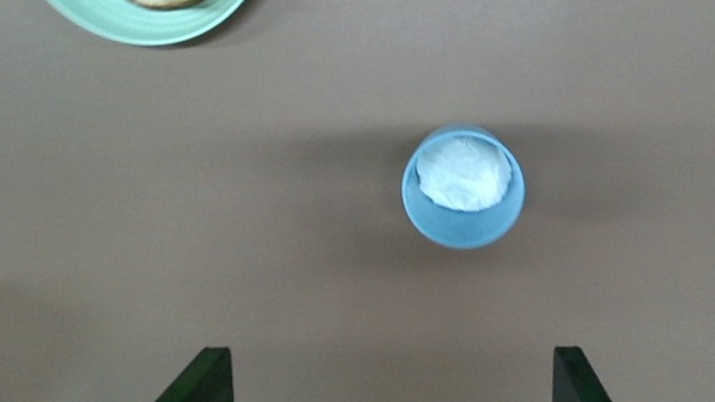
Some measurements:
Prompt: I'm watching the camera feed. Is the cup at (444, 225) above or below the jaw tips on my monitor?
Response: In the image, the cup at (444, 225) is above the jaw tips.

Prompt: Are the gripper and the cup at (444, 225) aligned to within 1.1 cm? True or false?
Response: False.

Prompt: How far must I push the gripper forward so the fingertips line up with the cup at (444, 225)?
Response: It's 230 mm.

